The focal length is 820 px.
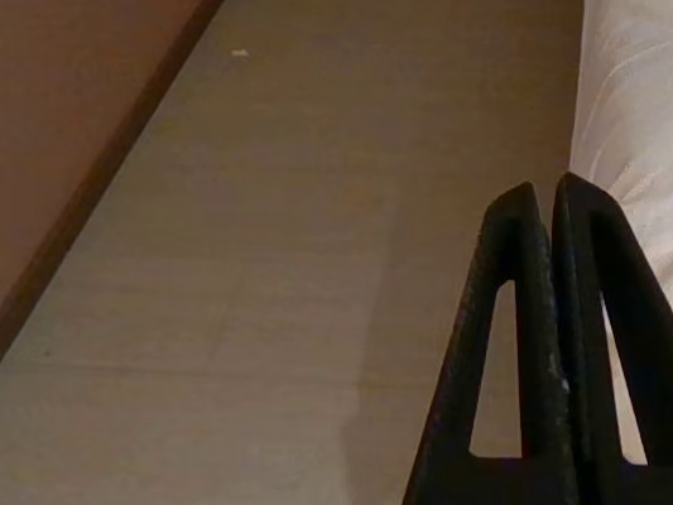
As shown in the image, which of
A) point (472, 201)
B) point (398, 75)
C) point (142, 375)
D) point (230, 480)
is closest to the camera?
point (230, 480)

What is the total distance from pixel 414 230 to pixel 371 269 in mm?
89

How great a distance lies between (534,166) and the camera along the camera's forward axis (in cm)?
118.7

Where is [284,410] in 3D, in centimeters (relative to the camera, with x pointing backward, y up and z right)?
(-97.8, -18.5, -5.5)

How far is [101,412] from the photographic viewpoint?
40.27 inches

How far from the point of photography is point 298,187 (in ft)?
4.036

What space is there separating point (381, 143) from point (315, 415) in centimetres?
48.0

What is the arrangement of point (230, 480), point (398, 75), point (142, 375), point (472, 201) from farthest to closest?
point (398, 75), point (472, 201), point (142, 375), point (230, 480)

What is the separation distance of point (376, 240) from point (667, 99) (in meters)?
0.723

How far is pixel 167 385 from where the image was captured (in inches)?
40.59

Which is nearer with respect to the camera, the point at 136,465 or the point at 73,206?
the point at 136,465

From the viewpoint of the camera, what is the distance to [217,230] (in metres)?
1.199

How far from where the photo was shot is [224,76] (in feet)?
4.761

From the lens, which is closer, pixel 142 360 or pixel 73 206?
pixel 142 360

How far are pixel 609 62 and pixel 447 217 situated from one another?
64.9cm

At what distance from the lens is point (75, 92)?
122.2cm

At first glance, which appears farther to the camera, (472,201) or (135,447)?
(472,201)

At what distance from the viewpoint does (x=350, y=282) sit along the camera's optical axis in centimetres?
109.3

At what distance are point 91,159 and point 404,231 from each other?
0.480 metres

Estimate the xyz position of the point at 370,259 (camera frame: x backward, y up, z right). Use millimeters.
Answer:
(-1114, -10, 50)

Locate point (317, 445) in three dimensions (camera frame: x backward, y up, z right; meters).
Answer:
(-0.939, -0.217, -0.017)

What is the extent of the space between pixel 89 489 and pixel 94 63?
0.621 meters

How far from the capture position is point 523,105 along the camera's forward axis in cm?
128.3
